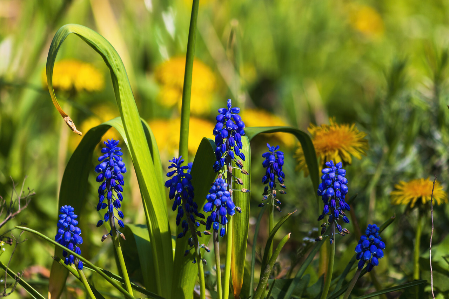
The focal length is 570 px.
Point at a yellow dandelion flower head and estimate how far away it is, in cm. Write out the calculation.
Location: (334, 144)
Endpoints: (295, 153), (365, 135)
Apparent size = √((365 - 295)² + (153 - 135)²) = 72 px
Actual size ≈ 4.7 cm
Distance from the camera = focal length · actual size / apparent size = 570 · 4.7 / 72 = 37.2 cm
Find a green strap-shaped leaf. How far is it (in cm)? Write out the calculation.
Location: (134, 147)
Endpoints: (80, 26), (170, 293)
Apparent size = √((170 - 80)² + (293 - 26)²) = 282 px
Actual size ≈ 16.1 cm
Distance from the camera = focal length · actual size / apparent size = 570 · 16.1 / 282 = 32.5 cm
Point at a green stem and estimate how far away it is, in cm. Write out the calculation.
Location: (253, 252)
Endpoints: (250, 295), (262, 208)
Apparent size = √((262 - 250)² + (295 - 208)²) = 88 px
Actual size ≈ 5.3 cm
Distance from the camera = focal length · actual size / apparent size = 570 · 5.3 / 88 = 34.3 cm
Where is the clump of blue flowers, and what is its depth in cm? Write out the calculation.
Location: (185, 202)
Endpoints: (174, 158), (203, 262)
Apparent size = √((203 - 174)² + (262 - 158)²) = 108 px
Actual size ≈ 5.8 cm
Distance from the camera = focal length · actual size / apparent size = 570 · 5.8 / 108 = 30.6 cm
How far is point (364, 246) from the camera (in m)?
0.295
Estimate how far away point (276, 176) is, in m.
0.324
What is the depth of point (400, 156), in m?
0.502
